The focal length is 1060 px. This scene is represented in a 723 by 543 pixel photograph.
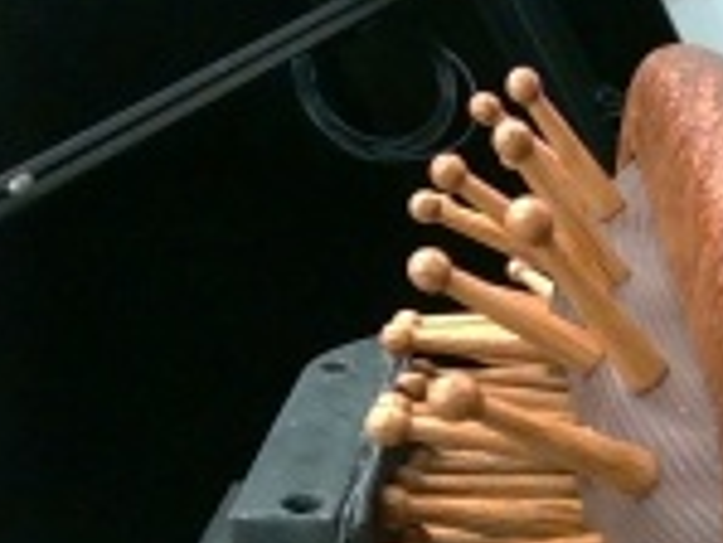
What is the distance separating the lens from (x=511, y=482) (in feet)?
0.30

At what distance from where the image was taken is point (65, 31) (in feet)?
4.39

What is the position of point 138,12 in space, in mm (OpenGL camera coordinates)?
(-266, 316, -1380)

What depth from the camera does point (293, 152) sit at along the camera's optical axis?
1465 mm

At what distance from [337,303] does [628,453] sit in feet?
4.54

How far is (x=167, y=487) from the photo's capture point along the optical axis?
4.373 feet

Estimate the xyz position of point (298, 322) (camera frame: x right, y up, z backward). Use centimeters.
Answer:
(-7.8, -7.0, -143.5)

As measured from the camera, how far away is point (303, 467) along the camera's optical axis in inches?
3.39

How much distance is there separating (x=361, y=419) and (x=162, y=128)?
1.27 meters

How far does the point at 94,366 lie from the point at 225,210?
0.846 feet

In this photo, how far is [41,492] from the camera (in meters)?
1.27

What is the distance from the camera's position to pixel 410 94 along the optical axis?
155.2cm

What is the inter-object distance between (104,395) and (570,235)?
1.27 m

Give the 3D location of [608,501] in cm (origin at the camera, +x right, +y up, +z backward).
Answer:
(2.1, -1.9, -8.5)

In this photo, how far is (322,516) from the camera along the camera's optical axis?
0.08 m

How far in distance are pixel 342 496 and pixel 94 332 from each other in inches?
50.08

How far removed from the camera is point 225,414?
54.15 inches
